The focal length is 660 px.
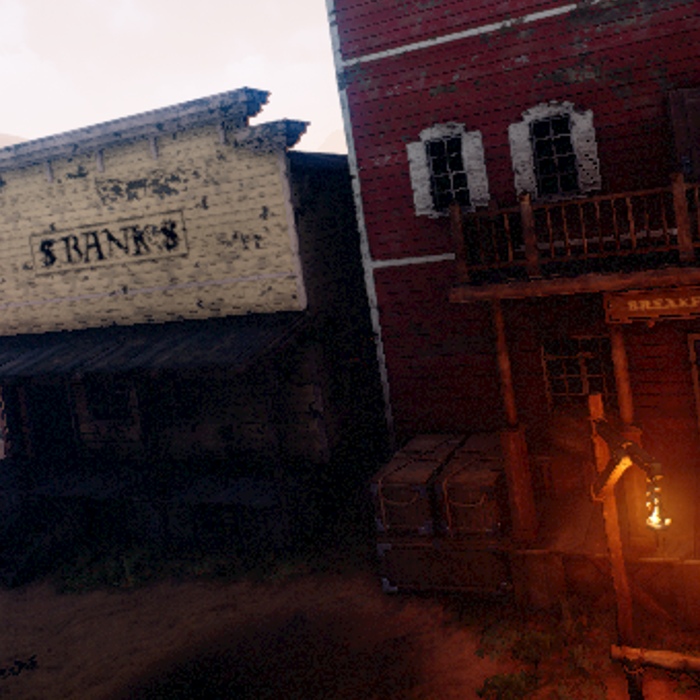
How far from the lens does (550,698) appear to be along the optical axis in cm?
839

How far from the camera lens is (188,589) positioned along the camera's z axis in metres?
12.7

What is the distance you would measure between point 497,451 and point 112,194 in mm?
10673

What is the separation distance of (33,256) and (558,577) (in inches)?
571

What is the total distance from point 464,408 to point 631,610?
5.02 meters

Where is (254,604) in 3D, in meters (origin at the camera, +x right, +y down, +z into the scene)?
(-1.46, 3.99, 11.77)

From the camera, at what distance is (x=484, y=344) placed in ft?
40.6

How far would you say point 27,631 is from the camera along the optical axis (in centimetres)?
1243

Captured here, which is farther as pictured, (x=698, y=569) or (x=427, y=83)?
(x=427, y=83)

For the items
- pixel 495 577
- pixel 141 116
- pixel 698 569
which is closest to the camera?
pixel 698 569

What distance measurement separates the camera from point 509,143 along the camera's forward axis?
439 inches

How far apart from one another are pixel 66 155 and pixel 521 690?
1450cm

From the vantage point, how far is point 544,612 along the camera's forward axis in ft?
32.6

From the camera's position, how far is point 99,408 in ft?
58.2

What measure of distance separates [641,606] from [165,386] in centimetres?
1687

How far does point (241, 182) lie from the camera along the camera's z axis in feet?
45.8

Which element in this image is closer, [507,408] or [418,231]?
[507,408]

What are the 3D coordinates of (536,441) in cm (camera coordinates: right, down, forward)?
(350, 163, 1233)

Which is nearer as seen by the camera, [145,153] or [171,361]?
[171,361]

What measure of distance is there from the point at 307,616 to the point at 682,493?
612 cm

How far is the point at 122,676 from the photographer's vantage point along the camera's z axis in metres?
10.7

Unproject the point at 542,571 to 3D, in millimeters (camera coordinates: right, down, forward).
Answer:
(2797, 3075, 9800)

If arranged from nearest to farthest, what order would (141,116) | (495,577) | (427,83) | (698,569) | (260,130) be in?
1. (698,569)
2. (495,577)
3. (427,83)
4. (260,130)
5. (141,116)
